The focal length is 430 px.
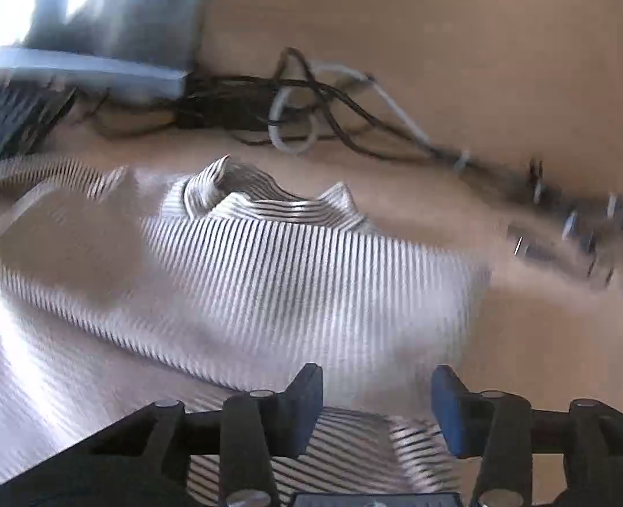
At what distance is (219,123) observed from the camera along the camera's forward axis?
412mm

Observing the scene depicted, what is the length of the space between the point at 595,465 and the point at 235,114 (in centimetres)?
41.4

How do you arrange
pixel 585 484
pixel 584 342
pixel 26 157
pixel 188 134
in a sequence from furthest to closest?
pixel 188 134 > pixel 26 157 > pixel 584 342 > pixel 585 484

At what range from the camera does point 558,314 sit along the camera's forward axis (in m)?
0.25

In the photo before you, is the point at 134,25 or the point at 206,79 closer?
the point at 134,25

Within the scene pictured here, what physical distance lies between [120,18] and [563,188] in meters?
0.41

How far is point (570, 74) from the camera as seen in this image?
31.6cm

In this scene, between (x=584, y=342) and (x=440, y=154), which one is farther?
(x=440, y=154)

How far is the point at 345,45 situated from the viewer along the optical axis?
39.3 cm

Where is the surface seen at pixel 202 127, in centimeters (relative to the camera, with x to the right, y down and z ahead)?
(-10.9, -12.3, 40.1)

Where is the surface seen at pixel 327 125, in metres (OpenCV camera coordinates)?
(0.013, -0.125, 0.407)

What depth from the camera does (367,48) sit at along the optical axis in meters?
0.39

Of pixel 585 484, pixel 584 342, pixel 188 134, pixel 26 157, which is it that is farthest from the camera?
pixel 188 134

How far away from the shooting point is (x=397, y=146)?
401mm

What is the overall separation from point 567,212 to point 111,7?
0.41m

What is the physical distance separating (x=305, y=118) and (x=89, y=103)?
0.26 meters

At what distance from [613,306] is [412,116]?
254 mm

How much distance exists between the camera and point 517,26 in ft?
1.04

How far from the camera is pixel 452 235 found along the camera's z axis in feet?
1.00

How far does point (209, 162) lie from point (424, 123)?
0.21 meters

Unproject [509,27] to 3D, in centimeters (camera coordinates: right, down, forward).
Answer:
(16.9, -20.9, 32.0)

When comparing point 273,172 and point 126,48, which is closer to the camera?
point 126,48

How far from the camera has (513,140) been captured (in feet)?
1.22
